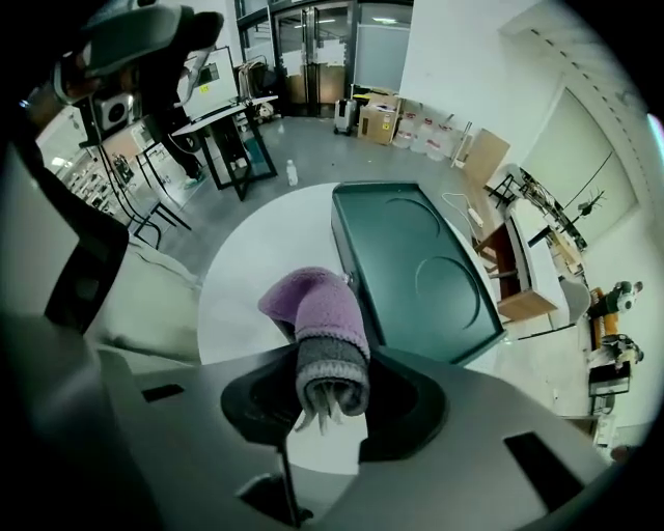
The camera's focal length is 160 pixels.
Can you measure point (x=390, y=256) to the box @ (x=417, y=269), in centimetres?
3.1

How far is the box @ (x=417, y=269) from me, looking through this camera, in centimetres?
15.2

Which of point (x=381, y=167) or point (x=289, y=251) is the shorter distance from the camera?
point (x=289, y=251)

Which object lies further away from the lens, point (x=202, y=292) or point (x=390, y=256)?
point (x=202, y=292)

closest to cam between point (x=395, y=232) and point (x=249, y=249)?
point (x=395, y=232)

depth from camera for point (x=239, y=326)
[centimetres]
18.6

